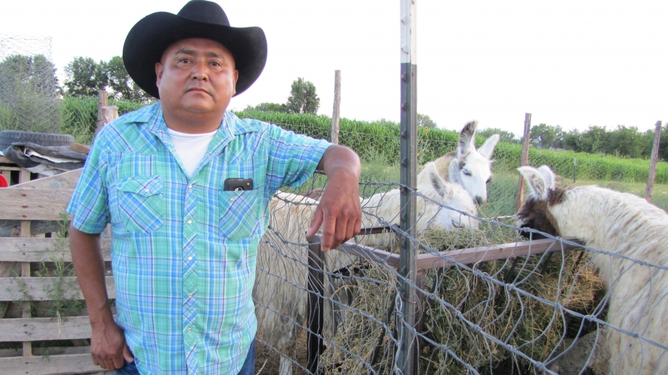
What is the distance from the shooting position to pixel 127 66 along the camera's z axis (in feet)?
5.65

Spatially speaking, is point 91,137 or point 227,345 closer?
point 227,345

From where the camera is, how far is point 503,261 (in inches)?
102

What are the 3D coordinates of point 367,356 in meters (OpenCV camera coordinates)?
(0.17, 0.84, 1.99)

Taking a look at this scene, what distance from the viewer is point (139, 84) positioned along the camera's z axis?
6.00 feet

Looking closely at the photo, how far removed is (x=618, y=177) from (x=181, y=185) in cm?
2741

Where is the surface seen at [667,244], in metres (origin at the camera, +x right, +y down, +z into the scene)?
(1.83, 0.31, 2.20)

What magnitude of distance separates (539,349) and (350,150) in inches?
79.3

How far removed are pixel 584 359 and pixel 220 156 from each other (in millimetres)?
2893

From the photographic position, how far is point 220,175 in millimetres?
1439

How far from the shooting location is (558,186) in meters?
3.19

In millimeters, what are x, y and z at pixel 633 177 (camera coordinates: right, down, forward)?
(17384, -569, 23266)

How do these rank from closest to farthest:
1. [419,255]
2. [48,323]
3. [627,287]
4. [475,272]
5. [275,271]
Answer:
[475,272] → [419,255] → [627,287] → [48,323] → [275,271]

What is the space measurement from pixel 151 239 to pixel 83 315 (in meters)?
1.95

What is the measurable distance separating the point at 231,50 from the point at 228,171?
0.49m

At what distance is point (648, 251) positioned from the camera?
89.0 inches

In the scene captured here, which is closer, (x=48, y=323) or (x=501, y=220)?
(x=48, y=323)

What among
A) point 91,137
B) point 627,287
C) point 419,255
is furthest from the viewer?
point 91,137

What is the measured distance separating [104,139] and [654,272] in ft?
8.61

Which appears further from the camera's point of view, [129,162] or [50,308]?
[50,308]

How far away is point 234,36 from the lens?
148cm

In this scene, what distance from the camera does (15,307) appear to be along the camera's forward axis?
2.79 metres

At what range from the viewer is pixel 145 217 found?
4.53 ft
